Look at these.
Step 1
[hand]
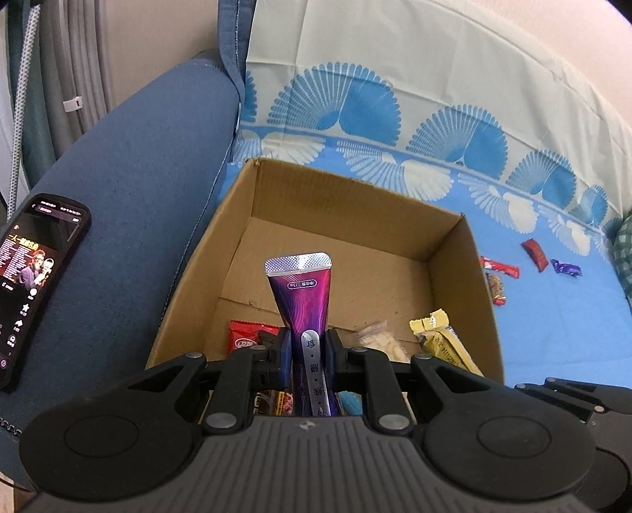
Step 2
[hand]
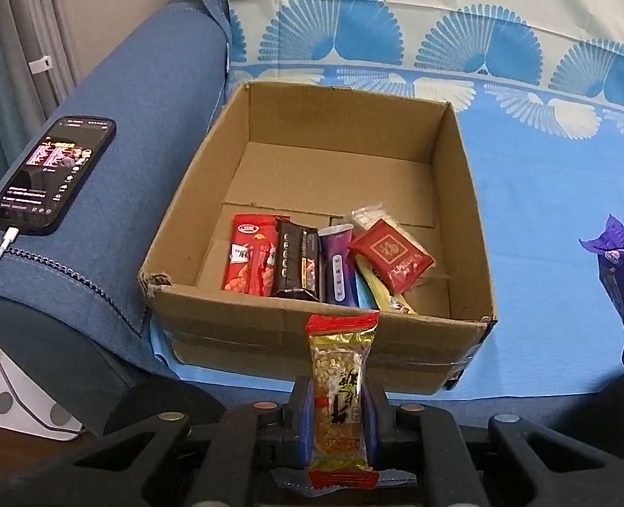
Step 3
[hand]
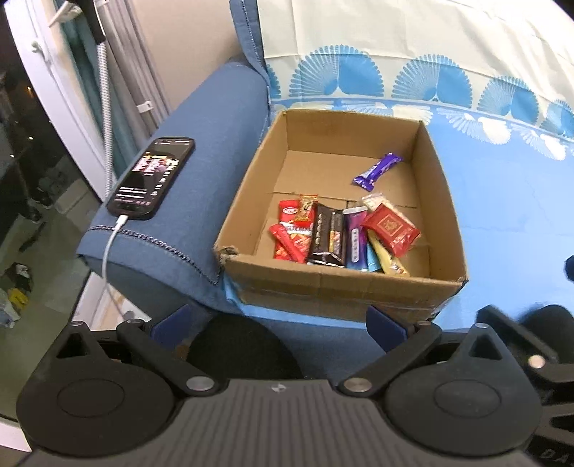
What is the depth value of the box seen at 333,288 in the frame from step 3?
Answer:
Roughly 28.3 cm from the viewpoint.
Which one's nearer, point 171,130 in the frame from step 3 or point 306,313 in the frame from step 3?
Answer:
Point 306,313 in the frame from step 3 is closest.
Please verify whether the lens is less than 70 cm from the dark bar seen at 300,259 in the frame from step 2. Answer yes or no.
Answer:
yes
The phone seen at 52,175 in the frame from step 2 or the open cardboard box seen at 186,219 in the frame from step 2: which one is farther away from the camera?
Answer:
That's the open cardboard box.
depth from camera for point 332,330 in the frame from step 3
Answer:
The camera is 34.9 cm from point 332,330 in the frame from step 3.
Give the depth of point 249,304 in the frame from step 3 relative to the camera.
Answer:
Close to 37.2 cm.
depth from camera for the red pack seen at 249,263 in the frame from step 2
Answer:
Looks like 44.9 cm.
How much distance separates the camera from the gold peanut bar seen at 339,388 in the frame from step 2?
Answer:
Looks like 14.1 cm.
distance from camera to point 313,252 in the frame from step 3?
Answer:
Roughly 36.5 cm from the viewpoint.
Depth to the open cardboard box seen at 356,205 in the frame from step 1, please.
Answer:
Approximately 35.5 cm.
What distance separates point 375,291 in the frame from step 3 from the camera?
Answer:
That's 27.2 cm.
